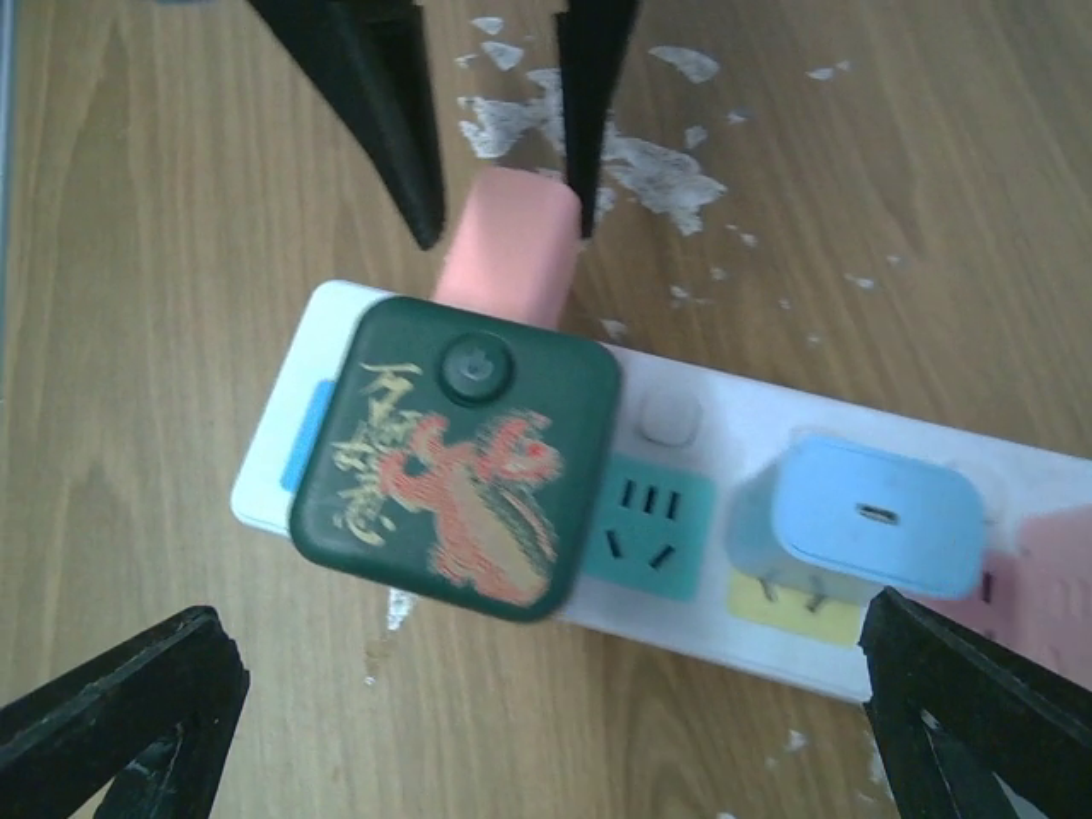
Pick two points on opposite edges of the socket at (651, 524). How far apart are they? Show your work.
Physical size ≈ 3.3 cm
Endpoints: (636, 589), (666, 468)
Size in the image = √((666 − 636)² + (589 − 468)²) = 125 px
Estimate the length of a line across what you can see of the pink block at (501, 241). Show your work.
Physical size ≈ 3.0 cm
Endpoints: (458, 229), (574, 264)
Size in the image = √((574 − 458)² + (264 − 229)²) = 121 px
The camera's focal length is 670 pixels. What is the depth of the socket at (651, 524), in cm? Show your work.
Distance = focal length × physical size / size in the image = 670 × 3.3 / 125 = 17.7 cm
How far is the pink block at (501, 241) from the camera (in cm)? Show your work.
Distance = focal length × physical size / size in the image = 670 × 3.0 / 121 = 16.6 cm
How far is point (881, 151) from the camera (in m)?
0.25
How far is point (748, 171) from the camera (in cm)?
24.6
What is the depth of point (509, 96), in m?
0.26
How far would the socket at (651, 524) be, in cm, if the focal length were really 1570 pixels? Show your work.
Distance = focal length × physical size / size in the image = 1570 × 3.3 / 125 = 41.4 cm
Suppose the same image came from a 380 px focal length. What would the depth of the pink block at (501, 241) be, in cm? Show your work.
Distance = focal length × physical size / size in the image = 380 × 3.0 / 121 = 9.4 cm
